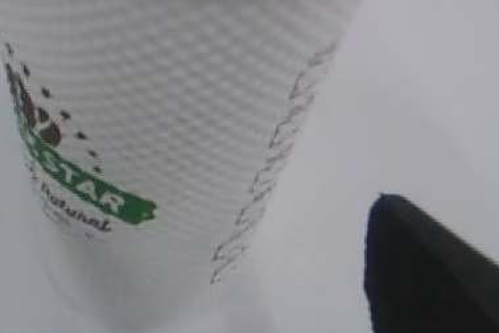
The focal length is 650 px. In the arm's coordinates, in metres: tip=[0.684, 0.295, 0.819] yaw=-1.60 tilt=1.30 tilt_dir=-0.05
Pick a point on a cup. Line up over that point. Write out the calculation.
Cup: pixel (168, 82)
Spot straight below the gripper: (179, 244)
Gap right in the picture ~ -0.006 m
Gap up in the picture ~ 0.001 m
Picture right, in the arm's axes = (cos(yaw), sin(yaw)) = (cos(-1.60), sin(-1.60)) = (-0.029, -1.000)
Picture up, in the arm's axes = (-sin(yaw), cos(yaw)) = (1.000, -0.029)
Move = gap right * picture right + gap up * picture up = -0.006 * (-0.029, -1.000) + 0.001 * (1.000, -0.029) = (0.001, 0.006) m
New position = tip + move = (0.684, 0.295) + (0.001, 0.006) = (0.685, 0.301) m
Length of the move = sqrt(0.001**2 + 0.006**2) = 0.006 m
Lined up already (within 0.02 m)? 0.006 < 0.02, so yes
